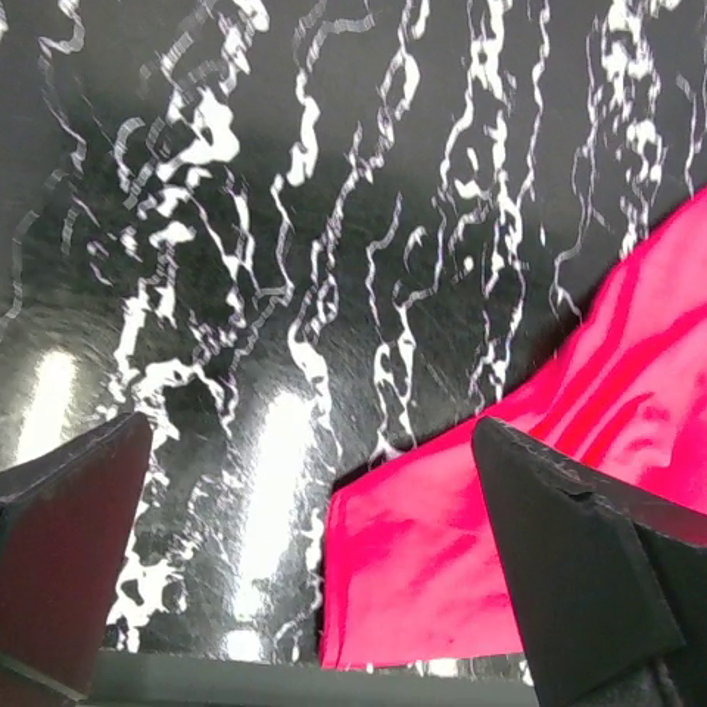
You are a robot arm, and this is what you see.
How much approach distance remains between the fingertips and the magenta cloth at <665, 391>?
14.9cm from the fingertips.
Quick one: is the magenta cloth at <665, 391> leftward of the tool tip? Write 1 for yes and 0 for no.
0
